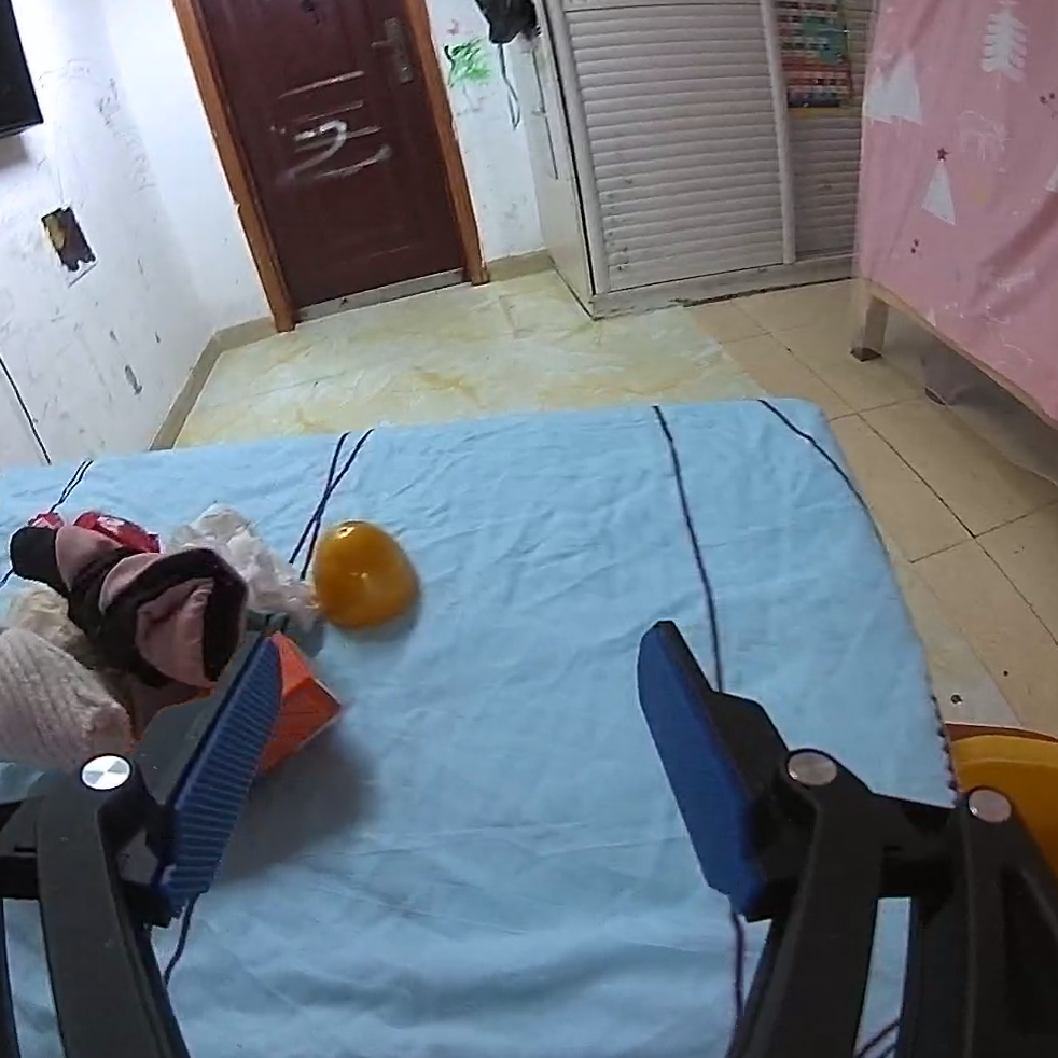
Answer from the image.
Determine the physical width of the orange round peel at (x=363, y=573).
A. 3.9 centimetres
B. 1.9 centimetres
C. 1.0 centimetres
A. 3.9 centimetres
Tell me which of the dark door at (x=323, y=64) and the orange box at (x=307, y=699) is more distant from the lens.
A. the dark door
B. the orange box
A. the dark door
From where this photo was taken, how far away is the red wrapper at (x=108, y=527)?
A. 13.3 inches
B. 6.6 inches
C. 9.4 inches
C. 9.4 inches
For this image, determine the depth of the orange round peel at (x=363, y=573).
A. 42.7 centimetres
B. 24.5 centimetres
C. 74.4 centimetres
B. 24.5 centimetres
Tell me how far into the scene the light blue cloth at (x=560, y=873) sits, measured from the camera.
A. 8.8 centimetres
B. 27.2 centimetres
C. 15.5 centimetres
C. 15.5 centimetres
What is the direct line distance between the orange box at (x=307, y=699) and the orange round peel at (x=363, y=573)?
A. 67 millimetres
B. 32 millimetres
A. 67 millimetres
